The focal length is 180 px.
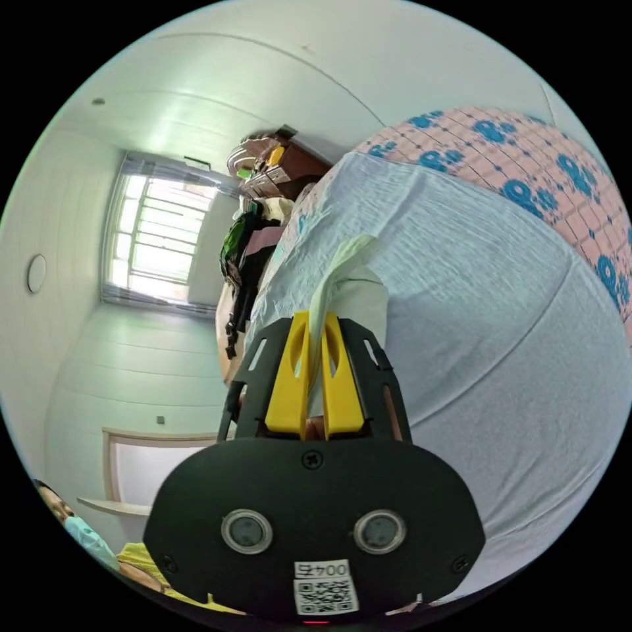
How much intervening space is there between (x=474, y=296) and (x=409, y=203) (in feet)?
0.703

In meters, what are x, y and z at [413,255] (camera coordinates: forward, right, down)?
(0.280, 0.164, -0.113)

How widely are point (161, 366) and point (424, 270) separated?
3234 millimetres

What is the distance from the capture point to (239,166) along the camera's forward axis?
1469mm

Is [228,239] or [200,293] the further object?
[200,293]

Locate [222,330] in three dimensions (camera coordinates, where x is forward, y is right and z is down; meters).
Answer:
(2.273, -1.275, 0.133)

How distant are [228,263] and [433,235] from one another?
158.5 centimetres

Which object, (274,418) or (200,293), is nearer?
(274,418)

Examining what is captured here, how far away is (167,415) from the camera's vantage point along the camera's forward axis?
167.4cm

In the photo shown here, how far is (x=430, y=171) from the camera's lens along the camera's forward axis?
0.814 feet

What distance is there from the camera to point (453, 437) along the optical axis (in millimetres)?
191

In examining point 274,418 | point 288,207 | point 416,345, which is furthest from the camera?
point 288,207

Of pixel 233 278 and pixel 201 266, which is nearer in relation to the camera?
pixel 233 278

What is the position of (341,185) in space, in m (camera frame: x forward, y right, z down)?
(0.425, 0.064, -0.370)

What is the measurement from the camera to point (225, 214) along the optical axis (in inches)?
103.98

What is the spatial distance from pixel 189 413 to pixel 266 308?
231.5 cm

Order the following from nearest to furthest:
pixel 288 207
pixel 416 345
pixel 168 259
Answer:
1. pixel 416 345
2. pixel 288 207
3. pixel 168 259

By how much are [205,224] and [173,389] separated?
2.693 metres

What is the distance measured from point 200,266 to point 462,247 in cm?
372.8

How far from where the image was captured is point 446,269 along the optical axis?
0.236m

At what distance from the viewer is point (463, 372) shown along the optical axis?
20.3 centimetres

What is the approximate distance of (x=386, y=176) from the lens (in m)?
0.331

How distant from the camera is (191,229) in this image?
2542 mm
